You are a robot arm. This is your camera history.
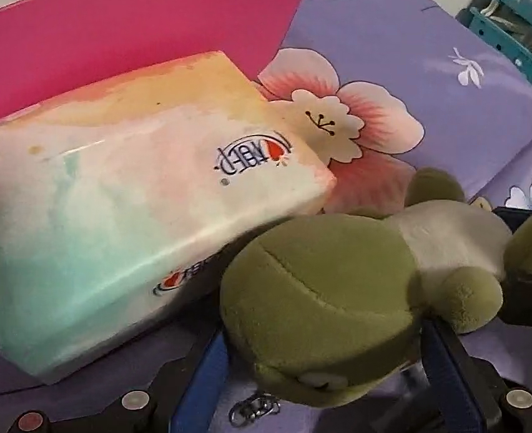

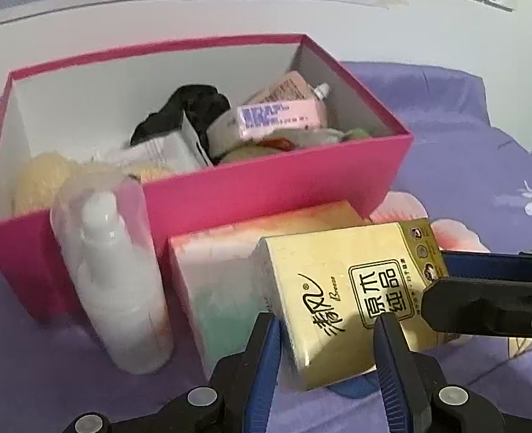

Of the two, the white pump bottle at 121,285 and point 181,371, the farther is point 181,371.
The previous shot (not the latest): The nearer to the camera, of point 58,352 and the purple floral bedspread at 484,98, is point 58,352.
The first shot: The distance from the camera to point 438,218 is 4.8 inches.
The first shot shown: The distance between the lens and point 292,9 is 7.1 inches.
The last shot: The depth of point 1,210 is 7.7 inches.
